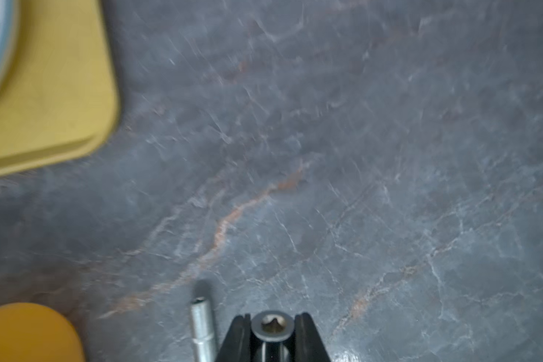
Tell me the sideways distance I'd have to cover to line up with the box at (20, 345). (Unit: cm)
Left by 13.2 cm
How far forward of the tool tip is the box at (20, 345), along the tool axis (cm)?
About 1.7 cm
